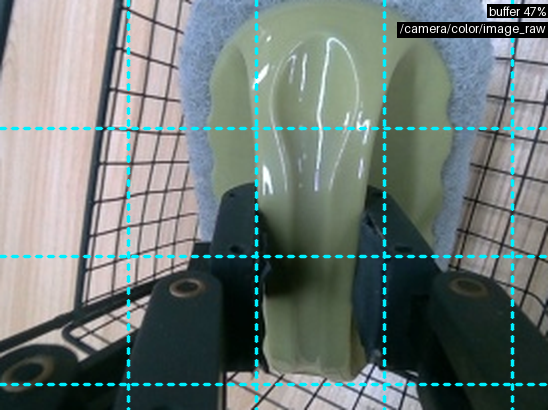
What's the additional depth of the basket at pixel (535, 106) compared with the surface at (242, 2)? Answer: approximately 5.5 centimetres
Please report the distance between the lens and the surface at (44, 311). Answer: approximately 29.5 centimetres
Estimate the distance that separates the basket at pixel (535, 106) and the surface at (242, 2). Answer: approximately 11.6 centimetres
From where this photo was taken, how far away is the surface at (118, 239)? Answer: approximately 23.9 centimetres
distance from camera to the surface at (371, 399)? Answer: approximately 19.6 centimetres
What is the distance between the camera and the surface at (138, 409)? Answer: approximately 5.1 centimetres
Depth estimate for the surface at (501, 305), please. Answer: approximately 6.9 centimetres
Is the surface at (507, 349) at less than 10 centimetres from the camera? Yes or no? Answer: yes
